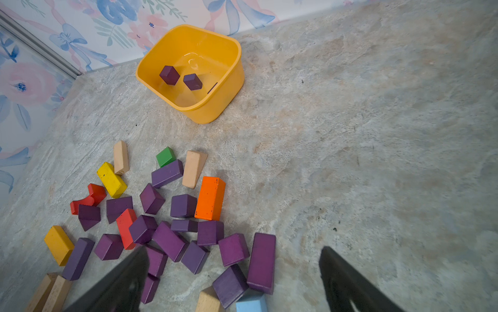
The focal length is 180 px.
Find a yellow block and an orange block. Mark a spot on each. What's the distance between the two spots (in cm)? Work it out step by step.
Yellow block: at (113, 182), depth ≈ 38.3 cm
Orange block: at (210, 202), depth ≈ 27.6 cm
Offset across the image ≈ 22.9 cm
Depth offset = 38.3 - 27.6 = 10.7 cm
Straight-line distance = √(offset across the image² + depth offset²) = √(22.9² + 10.7²) = 25.3 cm
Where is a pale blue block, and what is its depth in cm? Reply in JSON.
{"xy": [256, 301], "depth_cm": 21.0}
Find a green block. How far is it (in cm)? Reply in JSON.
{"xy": [165, 157], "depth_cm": 36.0}
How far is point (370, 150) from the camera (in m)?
0.260
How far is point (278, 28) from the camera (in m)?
0.408
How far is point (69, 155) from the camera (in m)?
0.503
